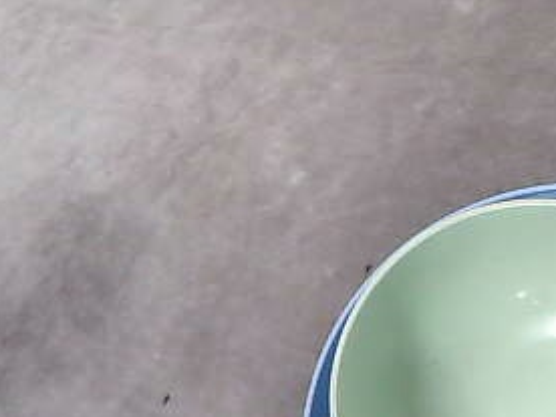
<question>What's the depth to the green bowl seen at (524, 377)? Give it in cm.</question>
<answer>36.9 centimetres</answer>
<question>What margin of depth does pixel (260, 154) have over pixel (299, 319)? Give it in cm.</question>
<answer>7.7 centimetres</answer>
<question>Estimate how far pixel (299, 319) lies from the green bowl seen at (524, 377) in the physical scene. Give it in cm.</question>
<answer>11.7 centimetres</answer>
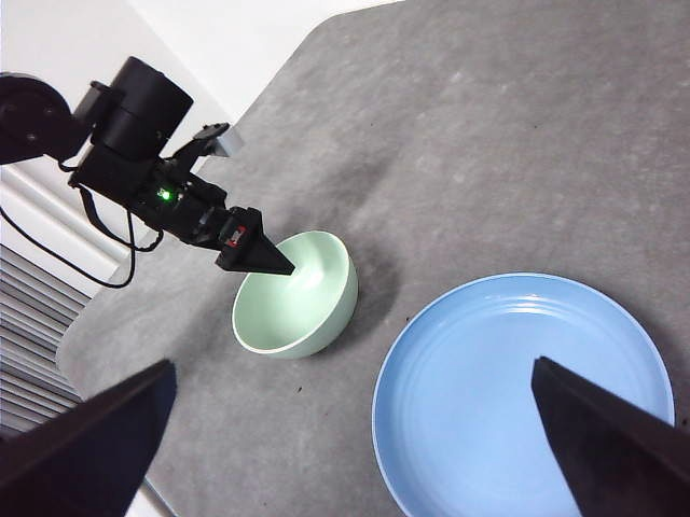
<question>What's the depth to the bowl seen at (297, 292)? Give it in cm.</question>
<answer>53.0 centimetres</answer>
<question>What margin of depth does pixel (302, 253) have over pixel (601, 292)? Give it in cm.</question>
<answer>18.8 centimetres</answer>
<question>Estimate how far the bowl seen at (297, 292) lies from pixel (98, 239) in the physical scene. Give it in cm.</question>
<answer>107.3 centimetres</answer>
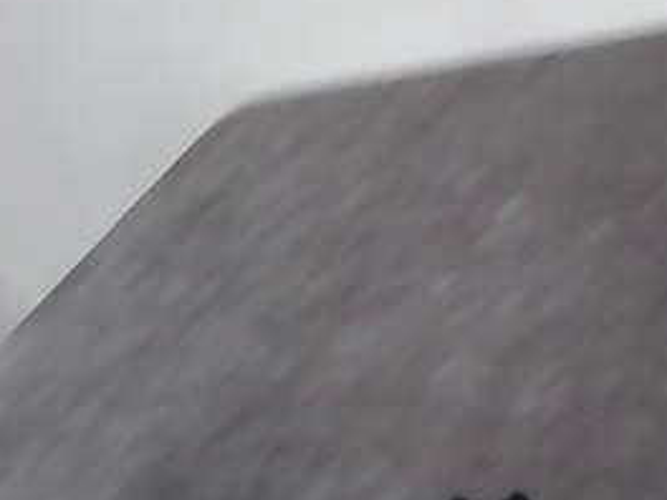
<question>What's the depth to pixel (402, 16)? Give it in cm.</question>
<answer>91.3 centimetres</answer>
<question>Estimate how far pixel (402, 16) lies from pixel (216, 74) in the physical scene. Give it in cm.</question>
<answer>24.0 centimetres</answer>
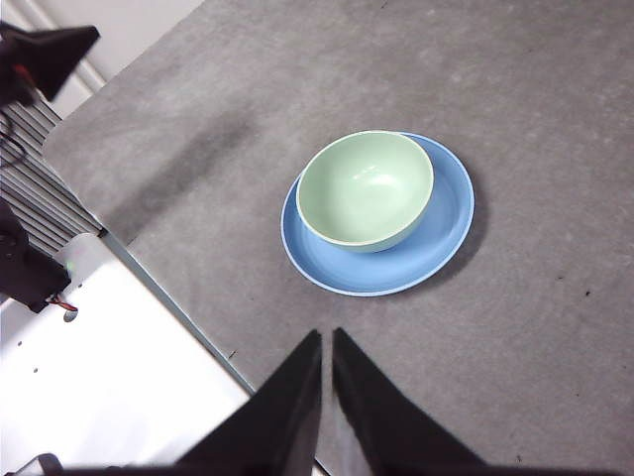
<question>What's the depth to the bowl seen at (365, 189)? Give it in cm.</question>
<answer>48.5 centimetres</answer>
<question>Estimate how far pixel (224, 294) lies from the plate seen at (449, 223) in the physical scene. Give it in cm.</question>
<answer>24.8 centimetres</answer>
